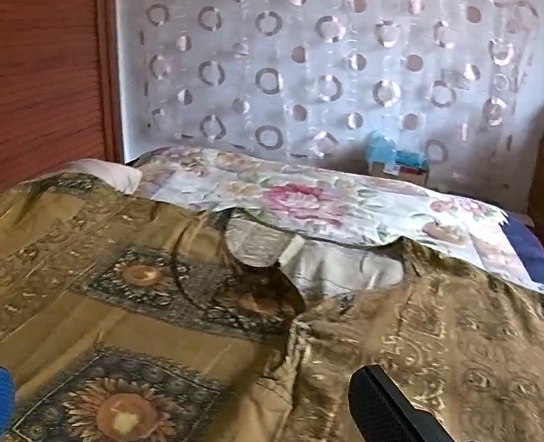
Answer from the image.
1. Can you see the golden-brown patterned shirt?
yes
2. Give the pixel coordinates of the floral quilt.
[313, 196]
